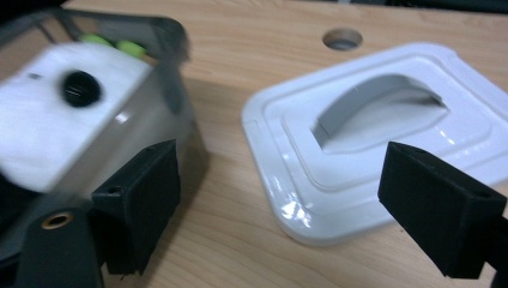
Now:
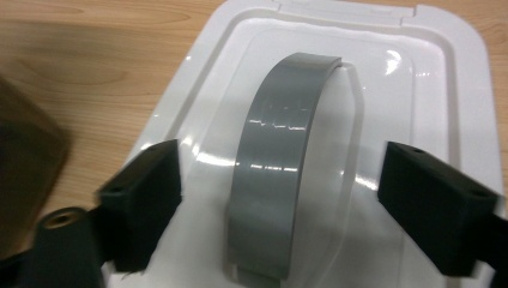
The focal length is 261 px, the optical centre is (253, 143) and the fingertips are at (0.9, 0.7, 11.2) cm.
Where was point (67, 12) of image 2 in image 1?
[201, 72]
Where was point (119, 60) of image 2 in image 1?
[235, 109]
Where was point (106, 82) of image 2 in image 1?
[228, 123]
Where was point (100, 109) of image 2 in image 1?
[226, 141]
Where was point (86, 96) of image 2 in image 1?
[218, 132]
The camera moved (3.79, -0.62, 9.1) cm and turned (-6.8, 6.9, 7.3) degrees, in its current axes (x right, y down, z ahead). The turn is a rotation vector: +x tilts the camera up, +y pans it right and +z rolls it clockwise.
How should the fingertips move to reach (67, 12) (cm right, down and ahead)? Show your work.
In image 1: (201, 72)
Lens distortion: small
Without the rotation = (201, 72) rotated by (6.8, -6.9, -7.3) degrees = (153, 44)
Disparity in x = 153 - 67 = 86 px
Pixels from centre = 153 - 253 = -100 px
Depth = (focal length × move right - pixels from centre × move ahead) / disparity = (261 × 3.79 - (-100) × 9.1) / 86 = (989.19 - (-910)) / 86 = 1899.19 / 86 = 22.1 cm
Right of the camera ≈ -15.9 cm
Down from the camera ≈ -11.2 cm
From the fingertips = (right, down, depth) - fingertips = (-15.9, -11.2, 22.1) - (0.9, 0.7, 11.2) = (-16.8, -11.9, 10.9) cm
Between the fingers? no
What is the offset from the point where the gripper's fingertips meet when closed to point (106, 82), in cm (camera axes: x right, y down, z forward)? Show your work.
In image 1: (228, 123)
Lens distortion: small
Without the rotation = (228, 123) rotated by (6.8, -6.9, -7.3) degrees = (191, 96)
Disparity in x = 191 - 106 = 85 px
Pixels from centre = 191 - 253 = -62 px
Depth = (focal length × move right - pixels from centre × move ahead) / disparity = (261 × 3.79 - (-62) × 9.1) / 85 = (989.19 - (-564.2)) / 85 = 1553.39 / 85 = 18.3 cm
Right of the camera ≈ -10.5 cm
Down from the camera ≈ -4.3 cm
From the fingertips = (right, down, depth) - fingertips = (-10.5, -4.3, 18.3) - (0.9, 0.7, 11.2) = (-11.4, -5.0, 7.1) cm
Between the fingers? no
